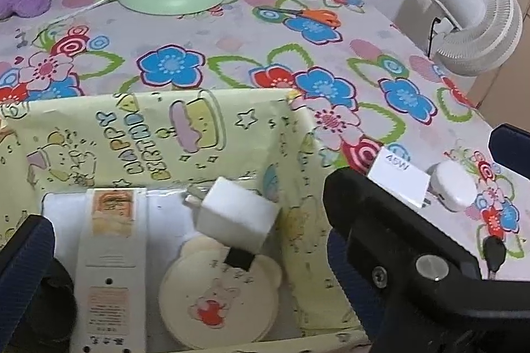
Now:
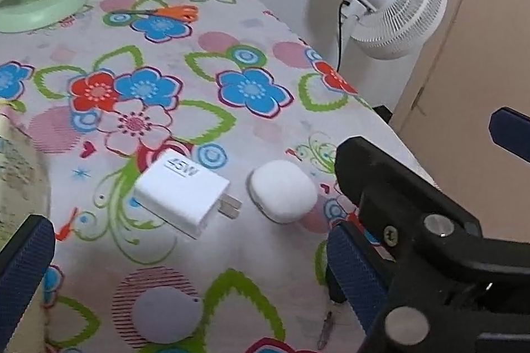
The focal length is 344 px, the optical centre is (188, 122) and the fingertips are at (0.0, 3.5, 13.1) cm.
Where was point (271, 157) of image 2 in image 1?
[440, 158]
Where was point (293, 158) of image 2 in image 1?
[451, 160]
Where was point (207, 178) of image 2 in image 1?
[416, 172]
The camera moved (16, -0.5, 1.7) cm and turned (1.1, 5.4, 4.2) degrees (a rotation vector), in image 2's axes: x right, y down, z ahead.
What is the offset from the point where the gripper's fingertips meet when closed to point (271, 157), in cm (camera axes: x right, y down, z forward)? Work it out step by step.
Match in image 1: (440, 158)
Lens distortion: too large to triangulate
Estimated depth ≈ 29.3 cm
Right of the camera ≈ 7.3 cm
Down from the camera ≈ 3.1 cm
Offset = (right, down, depth) - fingertips = (7.3, 3.1, 29.3) - (0.0, 3.5, 13.1) = (7.3, -0.4, 16.2) cm
Between the fingers? no
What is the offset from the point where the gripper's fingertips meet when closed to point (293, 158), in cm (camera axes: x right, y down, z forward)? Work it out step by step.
Match in image 1: (451, 160)
Lens distortion: too large to triangulate
Estimated depth ≈ 29.3 cm
Right of the camera ≈ 9.3 cm
Down from the camera ≈ 3.2 cm
Offset = (right, down, depth) - fingertips = (9.3, 3.2, 29.3) - (0.0, 3.5, 13.1) = (9.3, -0.3, 16.2) cm
Between the fingers? no
